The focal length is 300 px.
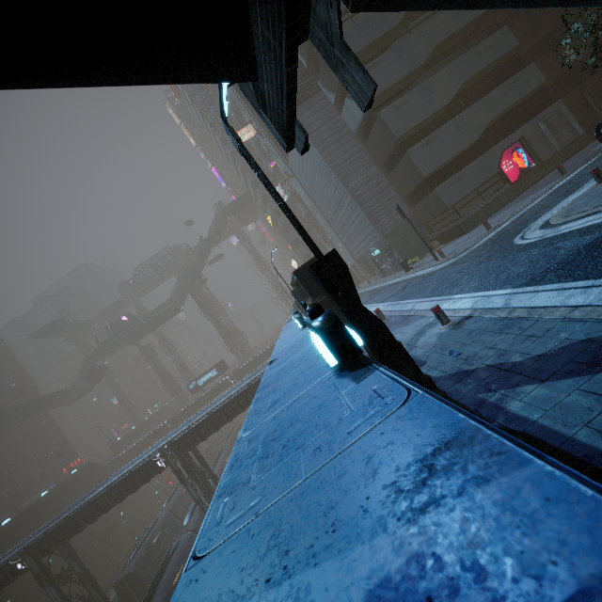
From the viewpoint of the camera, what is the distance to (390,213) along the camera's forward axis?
23.0 metres

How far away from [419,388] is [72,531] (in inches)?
1377

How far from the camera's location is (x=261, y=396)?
3338 millimetres

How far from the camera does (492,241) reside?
12797 millimetres

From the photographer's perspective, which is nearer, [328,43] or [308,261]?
[328,43]

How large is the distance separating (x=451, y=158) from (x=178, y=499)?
148 feet

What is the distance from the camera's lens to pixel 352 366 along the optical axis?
2152 millimetres

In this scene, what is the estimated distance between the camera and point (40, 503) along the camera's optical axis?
40.4m

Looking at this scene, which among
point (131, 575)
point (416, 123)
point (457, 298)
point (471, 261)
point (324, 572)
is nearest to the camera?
point (324, 572)

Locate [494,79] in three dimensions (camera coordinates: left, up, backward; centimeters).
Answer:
(-1348, 1544, -2098)

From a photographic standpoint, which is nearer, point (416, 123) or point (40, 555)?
point (416, 123)

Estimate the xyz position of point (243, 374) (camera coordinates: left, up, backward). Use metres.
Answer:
(10.55, -13.46, -54.88)

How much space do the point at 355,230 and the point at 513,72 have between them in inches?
595

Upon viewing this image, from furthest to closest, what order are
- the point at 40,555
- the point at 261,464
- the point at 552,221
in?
1. the point at 40,555
2. the point at 552,221
3. the point at 261,464

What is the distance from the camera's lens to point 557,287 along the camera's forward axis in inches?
225

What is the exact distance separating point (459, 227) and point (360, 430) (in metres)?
21.2

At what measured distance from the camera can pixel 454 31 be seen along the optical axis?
19.6 m

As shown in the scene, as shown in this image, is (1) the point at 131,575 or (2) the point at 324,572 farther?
(1) the point at 131,575

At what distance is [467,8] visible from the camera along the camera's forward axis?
409cm

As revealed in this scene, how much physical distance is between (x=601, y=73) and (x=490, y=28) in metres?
8.02

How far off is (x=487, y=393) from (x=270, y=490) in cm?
411

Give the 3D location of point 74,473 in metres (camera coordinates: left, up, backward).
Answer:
(35.77, -27.29, -47.59)

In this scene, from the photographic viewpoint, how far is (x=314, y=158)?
24672 mm
